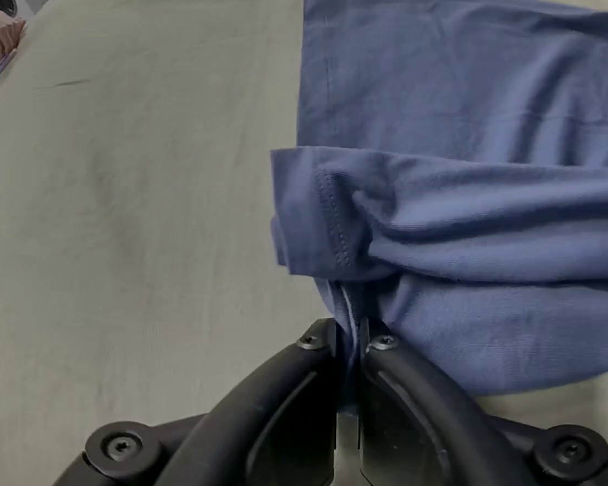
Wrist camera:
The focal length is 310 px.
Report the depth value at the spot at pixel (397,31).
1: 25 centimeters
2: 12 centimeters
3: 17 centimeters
3
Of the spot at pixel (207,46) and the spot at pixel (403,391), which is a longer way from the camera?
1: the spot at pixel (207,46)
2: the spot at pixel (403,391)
1
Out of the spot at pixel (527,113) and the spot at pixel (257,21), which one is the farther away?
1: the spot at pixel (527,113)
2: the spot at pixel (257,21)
2
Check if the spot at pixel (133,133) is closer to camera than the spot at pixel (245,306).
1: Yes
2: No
2
